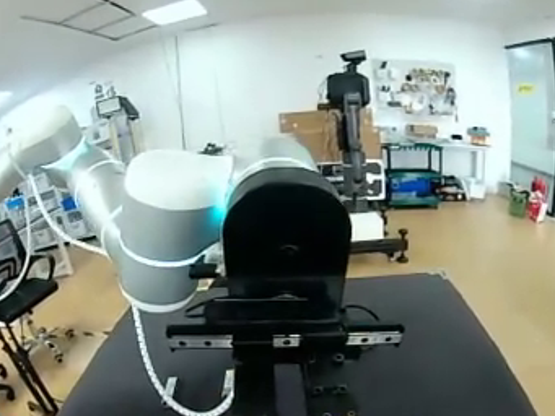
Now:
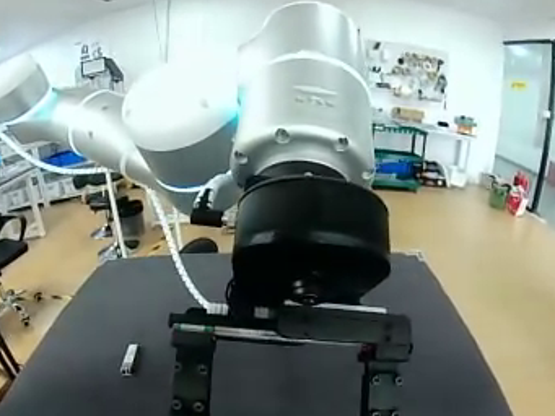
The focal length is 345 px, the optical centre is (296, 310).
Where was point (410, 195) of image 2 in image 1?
[432, 212]
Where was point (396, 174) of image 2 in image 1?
[416, 192]
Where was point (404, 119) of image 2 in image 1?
[418, 136]
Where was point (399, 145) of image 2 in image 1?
[416, 163]
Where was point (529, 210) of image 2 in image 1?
[549, 214]
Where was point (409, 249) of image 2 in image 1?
[432, 268]
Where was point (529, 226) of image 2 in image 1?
[551, 231]
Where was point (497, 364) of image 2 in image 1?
[528, 374]
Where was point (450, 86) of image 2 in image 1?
[459, 98]
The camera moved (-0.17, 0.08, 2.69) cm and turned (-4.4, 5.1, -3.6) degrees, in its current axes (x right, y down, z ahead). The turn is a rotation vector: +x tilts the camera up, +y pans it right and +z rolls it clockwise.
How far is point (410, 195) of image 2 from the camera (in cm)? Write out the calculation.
In image 1: (432, 212)
Lens distortion: too large to triangulate
Estimated depth: about 344.4 cm
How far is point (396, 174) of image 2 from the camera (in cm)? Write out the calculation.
In image 1: (416, 192)
Lens distortion: too large to triangulate
Estimated depth: about 360.8 cm
